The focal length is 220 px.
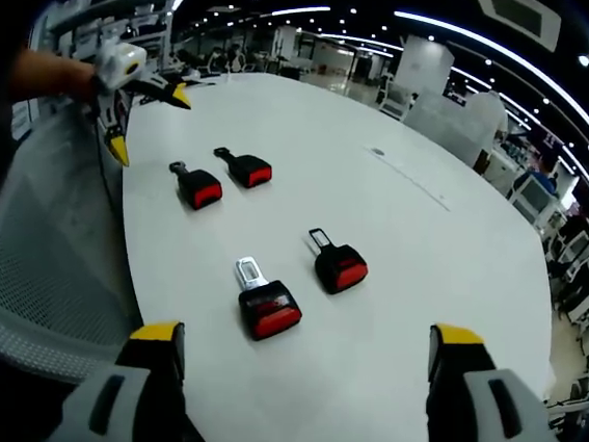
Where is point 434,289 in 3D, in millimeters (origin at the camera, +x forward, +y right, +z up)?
(262, 204, -97)

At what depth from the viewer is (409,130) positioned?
3.052 feet

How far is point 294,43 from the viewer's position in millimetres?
4265

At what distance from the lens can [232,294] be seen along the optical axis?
217 millimetres

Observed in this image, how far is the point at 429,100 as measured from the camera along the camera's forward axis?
2.966 feet

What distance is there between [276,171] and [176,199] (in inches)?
7.44

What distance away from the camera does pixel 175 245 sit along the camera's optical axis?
0.810 ft

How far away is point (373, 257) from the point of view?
0.287m

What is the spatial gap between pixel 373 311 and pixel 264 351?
0.130 m

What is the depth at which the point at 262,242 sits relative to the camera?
275mm

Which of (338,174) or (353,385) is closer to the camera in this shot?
(353,385)

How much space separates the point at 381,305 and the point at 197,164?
0.387m

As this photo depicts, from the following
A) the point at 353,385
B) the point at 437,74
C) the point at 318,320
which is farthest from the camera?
the point at 437,74

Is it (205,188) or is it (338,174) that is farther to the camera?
(338,174)

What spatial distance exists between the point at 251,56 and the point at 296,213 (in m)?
5.195

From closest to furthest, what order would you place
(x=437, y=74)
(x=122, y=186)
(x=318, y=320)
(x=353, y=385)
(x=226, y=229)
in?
(x=353, y=385)
(x=318, y=320)
(x=226, y=229)
(x=122, y=186)
(x=437, y=74)

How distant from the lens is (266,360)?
17.3 cm

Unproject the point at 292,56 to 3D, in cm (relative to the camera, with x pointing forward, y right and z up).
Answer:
(435.6, -5.1, 408.7)

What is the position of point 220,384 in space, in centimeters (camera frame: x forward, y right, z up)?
(14.8, -6.6, -14.4)

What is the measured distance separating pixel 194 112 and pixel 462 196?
89.2 centimetres

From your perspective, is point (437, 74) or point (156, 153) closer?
point (156, 153)

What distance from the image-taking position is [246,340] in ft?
0.605

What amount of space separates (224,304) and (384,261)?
21.5 centimetres
